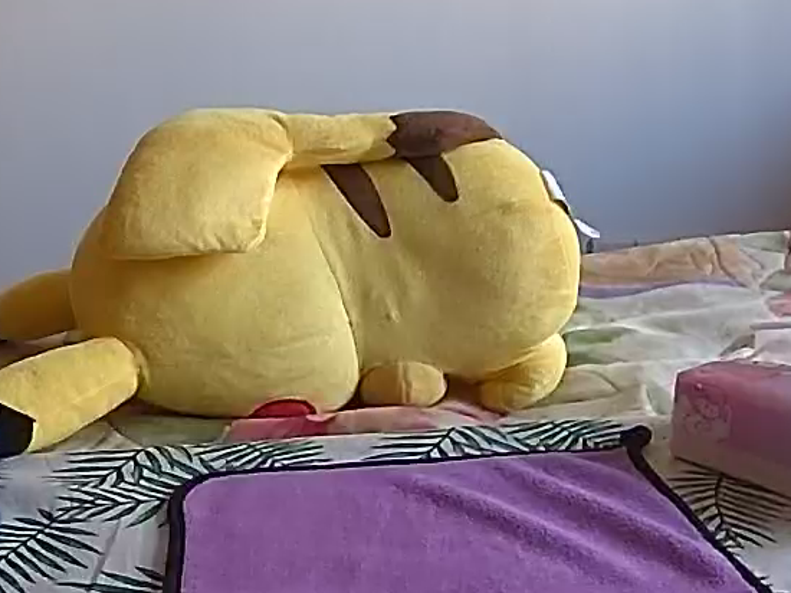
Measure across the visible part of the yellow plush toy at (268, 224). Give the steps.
Real span ≈ 20.6 cm
Endpoints: (259, 111), (282, 399)
Span in pixels = sqrt((282 - 259)^2 + (399 - 111)^2) = 289 px
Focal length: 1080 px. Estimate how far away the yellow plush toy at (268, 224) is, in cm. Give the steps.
Distance from the camera = focal length * real span / span in pixels = 1080 * 20.6 / 289 = 77.0 cm
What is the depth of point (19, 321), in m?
0.873
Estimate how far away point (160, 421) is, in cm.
72.2
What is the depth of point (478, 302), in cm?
75.3
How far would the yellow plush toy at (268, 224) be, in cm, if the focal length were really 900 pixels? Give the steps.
Distance from the camera = focal length * real span / span in pixels = 900 * 20.6 / 289 = 64.2 cm
